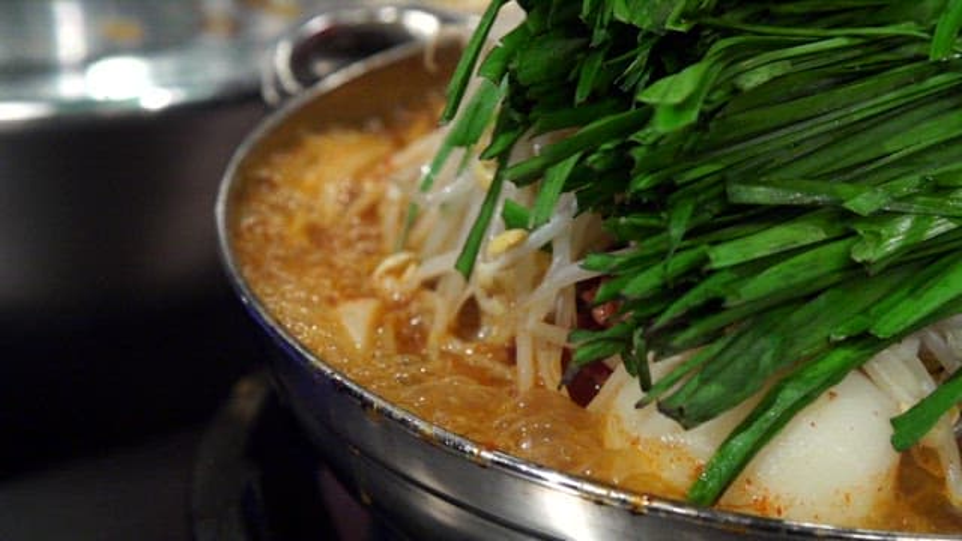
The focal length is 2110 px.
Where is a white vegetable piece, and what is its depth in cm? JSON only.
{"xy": [788, 468], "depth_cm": 50.9}
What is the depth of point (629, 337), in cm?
50.5
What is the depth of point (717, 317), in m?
0.492
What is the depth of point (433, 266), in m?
0.604
